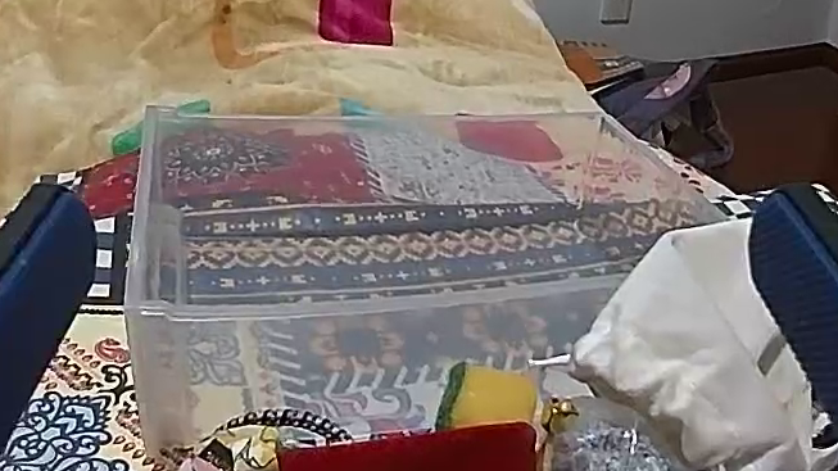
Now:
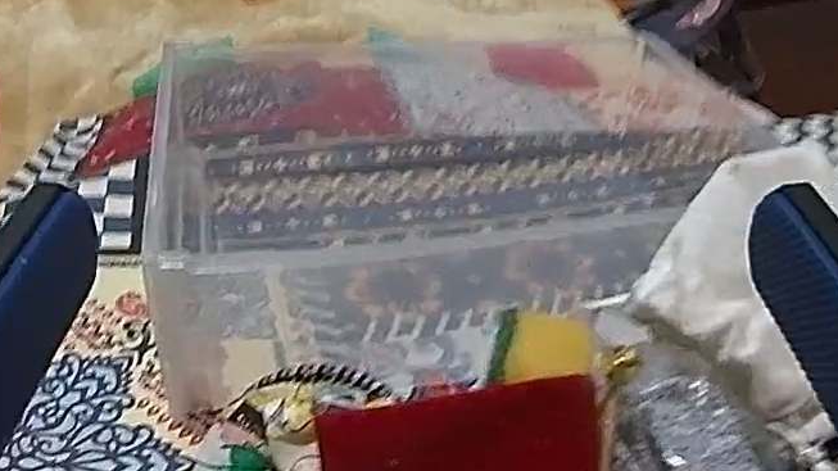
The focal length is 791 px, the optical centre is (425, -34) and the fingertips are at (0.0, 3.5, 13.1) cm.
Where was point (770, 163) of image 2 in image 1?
[712, 236]
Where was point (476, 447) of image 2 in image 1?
out of view
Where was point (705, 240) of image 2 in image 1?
[644, 305]
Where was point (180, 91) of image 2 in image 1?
[159, 150]
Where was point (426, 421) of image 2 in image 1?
[381, 460]
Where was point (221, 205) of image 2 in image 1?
[195, 261]
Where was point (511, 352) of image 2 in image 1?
[458, 401]
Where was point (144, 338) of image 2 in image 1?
[121, 380]
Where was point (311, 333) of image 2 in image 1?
[277, 382]
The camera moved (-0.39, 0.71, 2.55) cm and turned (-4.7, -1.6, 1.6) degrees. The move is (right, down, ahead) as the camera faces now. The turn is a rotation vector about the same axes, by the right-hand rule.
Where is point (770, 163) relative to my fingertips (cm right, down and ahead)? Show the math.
In image 1: (712, 236)
Lens distortion: too large to triangulate
Depth by eye ≈ 26.7 cm
Right of the camera ≈ 12.8 cm
Down from the camera ≈ 7.3 cm
From the fingertips = (right, down, depth) - fingertips = (12.8, 7.3, 26.7) - (0.0, 3.5, 13.1) = (12.8, 3.8, 13.6) cm
Between the fingers? no
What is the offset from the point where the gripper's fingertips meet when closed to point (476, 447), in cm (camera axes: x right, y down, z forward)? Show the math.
In image 1: out of view, so can't triangulate
Depth by eye ≈ 17.8 cm
Right of the camera ≈ 1.3 cm
Down from the camera ≈ 12.5 cm
From the fingertips = (right, down, depth) - fingertips = (1.3, 12.5, 17.8) - (0.0, 3.5, 13.1) = (1.3, 9.0, 4.7) cm
Between the fingers? no
